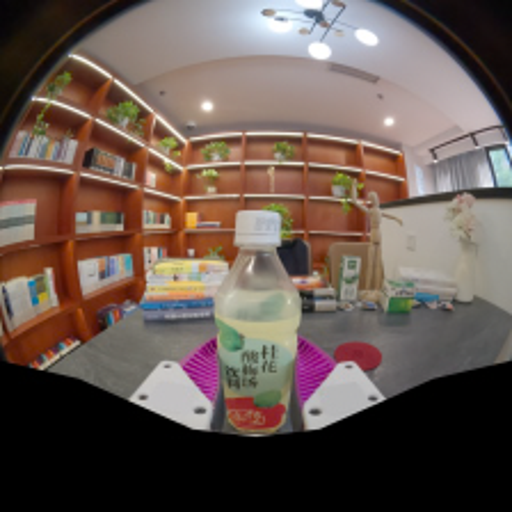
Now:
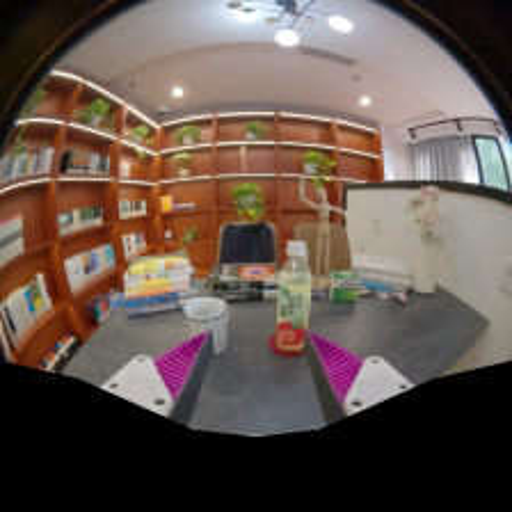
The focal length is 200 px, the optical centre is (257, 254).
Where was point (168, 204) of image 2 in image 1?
[193, 221]
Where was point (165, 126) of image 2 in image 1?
[193, 142]
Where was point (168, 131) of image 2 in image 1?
[195, 147]
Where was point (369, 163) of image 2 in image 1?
[394, 186]
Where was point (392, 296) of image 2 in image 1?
[440, 305]
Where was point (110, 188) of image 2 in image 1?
[135, 196]
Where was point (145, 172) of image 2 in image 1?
[170, 186]
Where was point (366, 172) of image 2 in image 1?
[392, 195]
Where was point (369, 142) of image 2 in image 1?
[393, 165]
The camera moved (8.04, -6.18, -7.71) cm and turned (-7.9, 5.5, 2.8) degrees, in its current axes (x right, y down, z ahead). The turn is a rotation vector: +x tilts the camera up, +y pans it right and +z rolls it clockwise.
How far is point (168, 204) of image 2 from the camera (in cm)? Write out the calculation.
In image 1: (193, 221)
Lens distortion: too large to triangulate
Estimated depth ~ 246.4 cm
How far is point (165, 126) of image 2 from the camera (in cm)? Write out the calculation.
In image 1: (193, 142)
Lens distortion: too large to triangulate
Estimated depth ~ 217.3 cm
